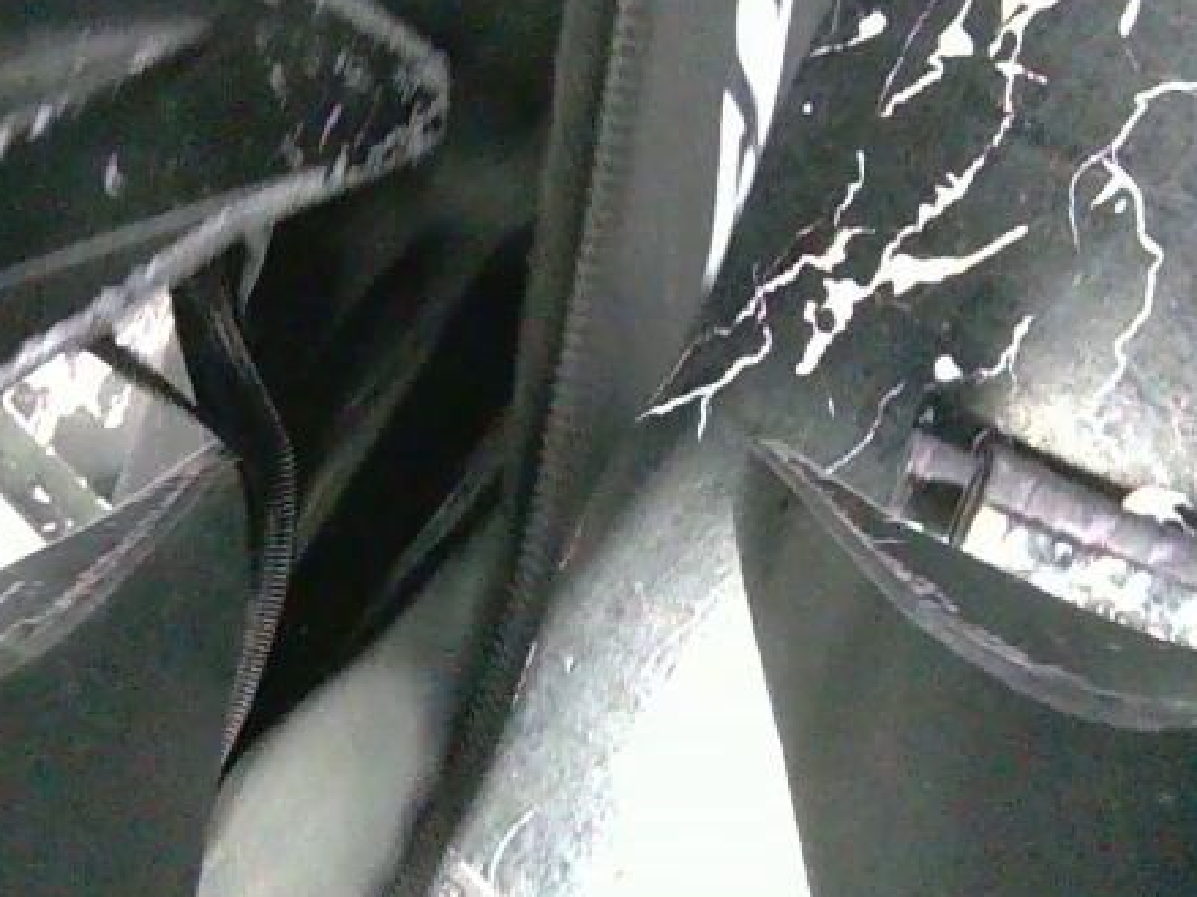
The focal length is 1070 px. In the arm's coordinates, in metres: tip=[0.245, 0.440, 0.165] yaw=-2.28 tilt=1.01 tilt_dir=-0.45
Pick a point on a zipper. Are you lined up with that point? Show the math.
Zipper: at (593, 134)
Spot straight below the gripper: (724, 448)
Offset right in the image ≈ 0.031 m, ignoring height (the point only appears left of the landing spot because of the viewpoint)
Offset up in the image ≈ 0.031 m
Image right, in the arm's axes = (cos(yaw), sin(yaw)) = (cos(-2.28), sin(-2.28)) = (-0.651, -0.759)
Image up, in the arm's axes = (-sin(yaw), cos(yaw)) = (0.759, -0.651)
Move = offset right · image right + offset up · image up = 0.031 · (-0.651, -0.759) + 0.031 · (0.759, -0.651) = (0.003, -0.044) m
New position = tip + move = (0.245, 0.440) + (0.003, -0.044) = (0.248, 0.396) m
Length of the move = √(0.003² + (-0.044)²) = 0.044 m
Lined up (within 0.02 m)? 0.044 ≥ 0.02, so no
